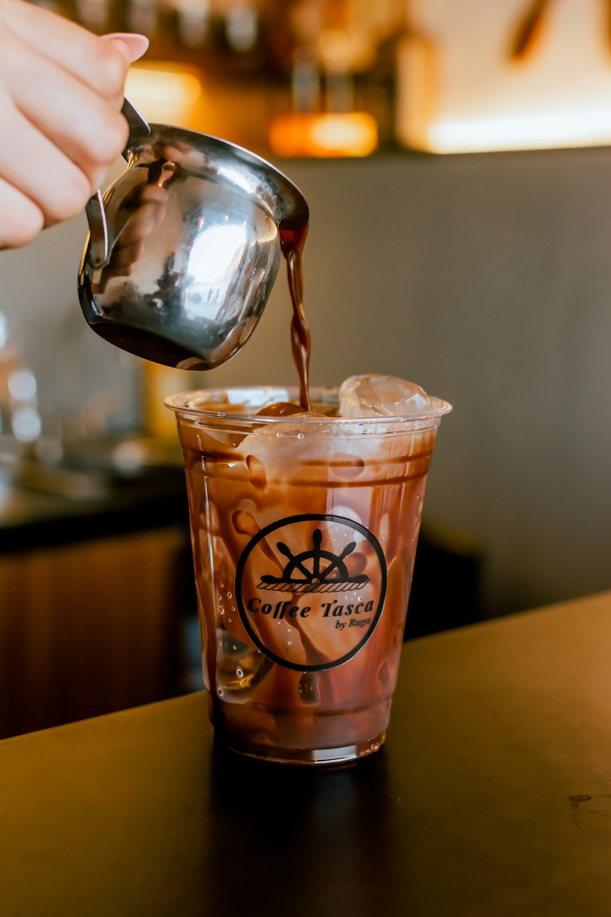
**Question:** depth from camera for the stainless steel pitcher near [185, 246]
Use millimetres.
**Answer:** 463 millimetres, roughly.

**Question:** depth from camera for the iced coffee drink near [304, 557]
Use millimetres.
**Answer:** 449 millimetres, roughly.

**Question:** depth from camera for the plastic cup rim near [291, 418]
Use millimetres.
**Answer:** 440 millimetres, roughly.

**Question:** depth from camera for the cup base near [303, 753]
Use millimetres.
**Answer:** 462 millimetres, roughly.

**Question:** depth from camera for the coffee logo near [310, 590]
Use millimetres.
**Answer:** 449 millimetres, roughly.

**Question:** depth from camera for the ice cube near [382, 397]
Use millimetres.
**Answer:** 493 millimetres, roughly.

